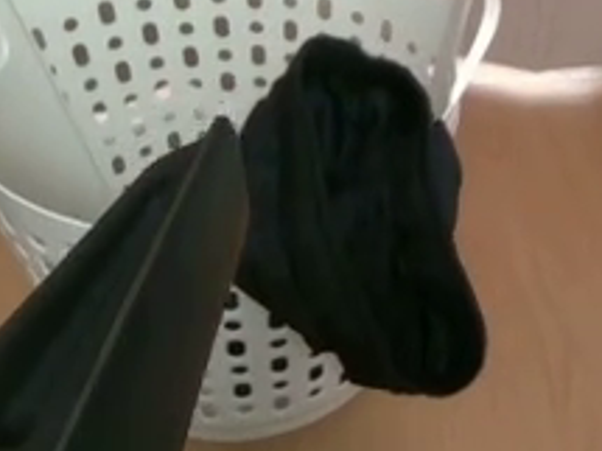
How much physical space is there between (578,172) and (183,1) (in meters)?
0.551

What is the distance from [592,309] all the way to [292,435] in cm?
36.4

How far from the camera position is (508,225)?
110.8 cm

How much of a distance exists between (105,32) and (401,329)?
476 millimetres

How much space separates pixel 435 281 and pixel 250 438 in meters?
0.334

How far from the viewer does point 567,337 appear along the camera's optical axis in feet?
3.234

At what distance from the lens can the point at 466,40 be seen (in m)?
0.829

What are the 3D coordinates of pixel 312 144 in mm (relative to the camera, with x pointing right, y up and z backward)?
(11, 55, -628)

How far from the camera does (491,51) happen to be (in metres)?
1.229

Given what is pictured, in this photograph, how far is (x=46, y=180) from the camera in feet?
3.044

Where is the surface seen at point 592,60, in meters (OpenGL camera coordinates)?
(0.416, 0.237, -1.254)

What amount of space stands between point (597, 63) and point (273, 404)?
0.728 metres

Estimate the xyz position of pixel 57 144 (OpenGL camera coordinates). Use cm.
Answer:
(-22.3, 7.8, -93.9)

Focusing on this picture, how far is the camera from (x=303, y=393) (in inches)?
33.08

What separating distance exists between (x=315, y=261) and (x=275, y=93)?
0.136m

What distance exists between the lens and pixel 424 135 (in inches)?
24.83

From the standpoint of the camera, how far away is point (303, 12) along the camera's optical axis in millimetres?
940

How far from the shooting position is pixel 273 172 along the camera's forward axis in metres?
0.638
